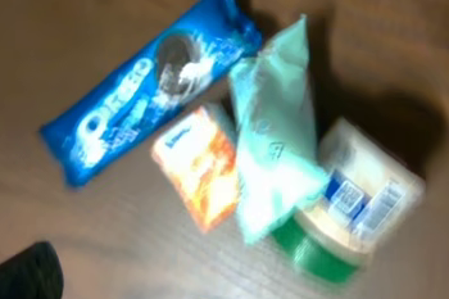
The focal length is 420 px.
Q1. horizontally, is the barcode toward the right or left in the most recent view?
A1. right

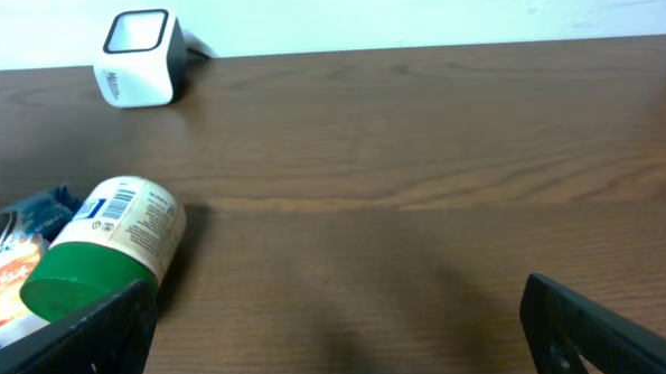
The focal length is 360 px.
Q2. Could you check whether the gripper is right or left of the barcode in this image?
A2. right

